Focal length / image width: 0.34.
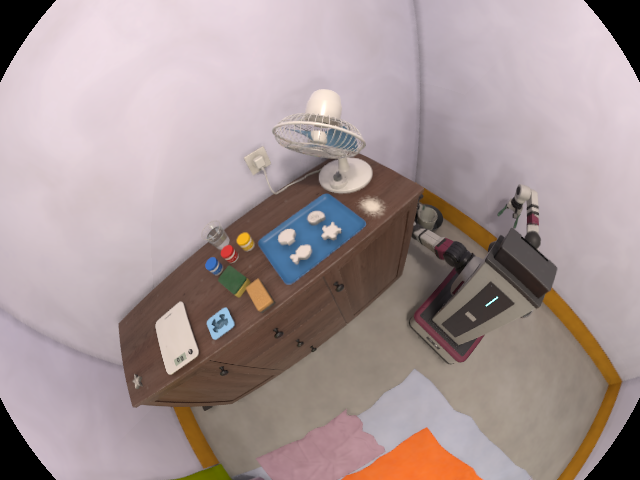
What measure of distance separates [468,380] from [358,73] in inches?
66.37

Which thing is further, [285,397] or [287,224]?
[285,397]

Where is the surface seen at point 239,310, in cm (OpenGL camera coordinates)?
(-23.8, -20.8, -58.1)

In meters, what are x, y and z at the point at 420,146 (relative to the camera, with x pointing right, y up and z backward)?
(0.700, 0.651, -1.288)

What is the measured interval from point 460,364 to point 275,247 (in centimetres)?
122.3

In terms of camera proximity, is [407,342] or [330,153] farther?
[407,342]

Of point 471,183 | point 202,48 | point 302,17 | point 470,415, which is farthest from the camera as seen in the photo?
point 471,183

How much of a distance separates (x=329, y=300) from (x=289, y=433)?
958mm

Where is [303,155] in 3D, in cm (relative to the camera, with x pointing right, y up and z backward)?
(-6.8, 34.9, -83.9)

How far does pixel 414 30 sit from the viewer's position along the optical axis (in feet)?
2.16

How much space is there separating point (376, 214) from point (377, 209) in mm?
21

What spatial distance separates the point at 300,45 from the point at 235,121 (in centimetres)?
35.5

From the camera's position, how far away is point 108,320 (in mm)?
616

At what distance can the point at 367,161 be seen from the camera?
83.6cm

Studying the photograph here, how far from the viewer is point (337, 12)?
47.2 cm

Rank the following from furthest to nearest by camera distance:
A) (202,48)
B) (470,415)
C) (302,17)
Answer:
(470,415) > (302,17) > (202,48)

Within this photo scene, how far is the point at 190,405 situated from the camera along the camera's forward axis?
0.69 m

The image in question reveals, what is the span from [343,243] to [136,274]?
32.36 inches

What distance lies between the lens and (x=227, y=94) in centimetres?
51.4

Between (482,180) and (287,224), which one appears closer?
(287,224)

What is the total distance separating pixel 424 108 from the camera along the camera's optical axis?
1.04 metres

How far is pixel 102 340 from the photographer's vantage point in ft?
2.04

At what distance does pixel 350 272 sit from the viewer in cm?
76.3
